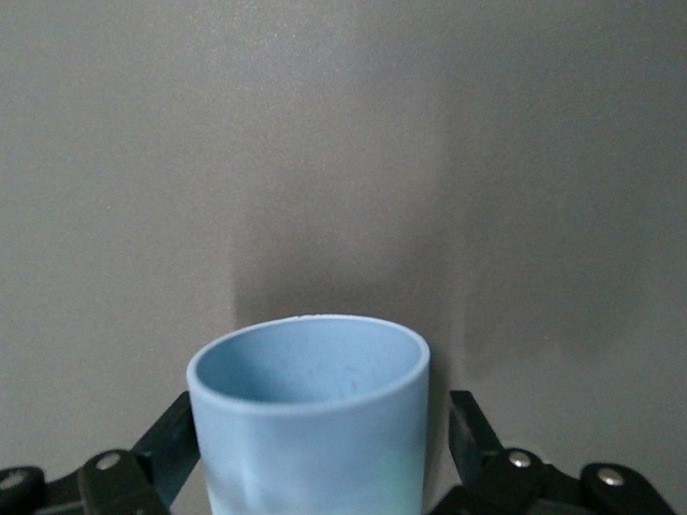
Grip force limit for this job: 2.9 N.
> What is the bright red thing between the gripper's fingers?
It's light blue, not red.
> Estimate depth: the cup @ [312, 430]. Answer in a sentence.
The cup @ [312, 430] lies at roughly 106 millimetres from the camera.
> Is the spot at pixel [91, 353] less than 400 millimetres out from the lens? (yes/no)
yes
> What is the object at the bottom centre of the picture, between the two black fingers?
A light blue cup.
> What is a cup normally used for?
Holding drinks.
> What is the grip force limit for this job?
2.9 N.
